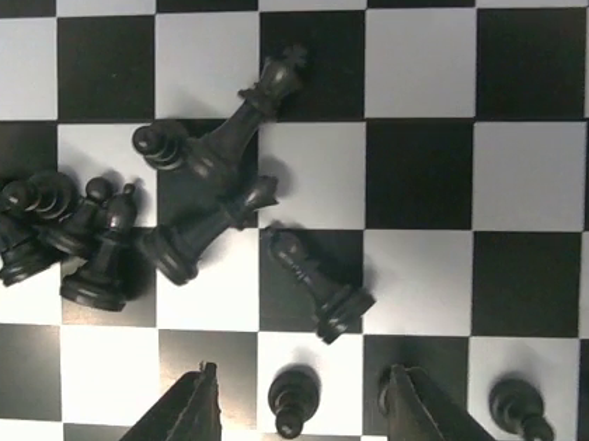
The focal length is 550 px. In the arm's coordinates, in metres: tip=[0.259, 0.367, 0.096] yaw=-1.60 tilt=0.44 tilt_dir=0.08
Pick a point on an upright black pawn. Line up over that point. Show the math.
Upright black pawn: at (290, 401)
Where the gripper would land: (312, 324)
Offset right in the picture ≈ -0.007 m
Offset up in the picture ≈ -0.023 m
Picture right, in the arm's axes = (cos(yaw), sin(yaw)) = (cos(-1.60), sin(-1.60)) = (-0.029, -1.000)
Picture up, in the arm's axes = (-sin(yaw), cos(yaw)) = (1.000, -0.029)
Move = offset right × picture right + offset up × picture up = -0.007 × (-0.029, -1.000) + (-0.023) × (1.000, -0.029) = (-0.023, 0.008) m
Target = tip + move = (0.259, 0.367) + (-0.023, 0.008) = (0.236, 0.375) m
Distance to move = √((-0.023)² + 0.008²) = 0.024 m
Lined up already (within 0.02 m)? 0.024 ≥ 0.02, so no
